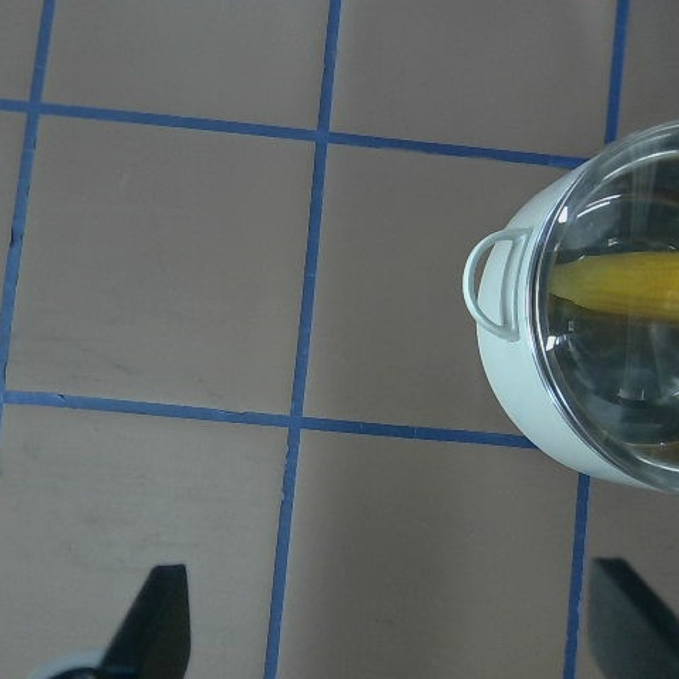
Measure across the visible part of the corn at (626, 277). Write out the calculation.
True size ≈ 4.4 cm
Edge pixels: (622, 315), (630, 253)
Size in pixels = √((630 − 622)² + (315 − 253)²) = 63 px
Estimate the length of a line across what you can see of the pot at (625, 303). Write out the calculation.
True size ≈ 21.8 cm
Edge pixels: (621, 142), (621, 481)
Size in pixels = 481 − 142 = 339 px
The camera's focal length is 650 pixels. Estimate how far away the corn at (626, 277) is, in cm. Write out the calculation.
Distance = focal length × true size ÷ size in pixels = 650 × 4.4 ÷ 63 = 45.4 cm
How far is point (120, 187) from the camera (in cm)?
54.1
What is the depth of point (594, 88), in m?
0.559
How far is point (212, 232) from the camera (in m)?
0.541
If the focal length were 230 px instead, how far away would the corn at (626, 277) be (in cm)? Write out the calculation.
Distance = focal length × true size ÷ size in pixels = 230 × 4.4 ÷ 63 = 16.1 cm
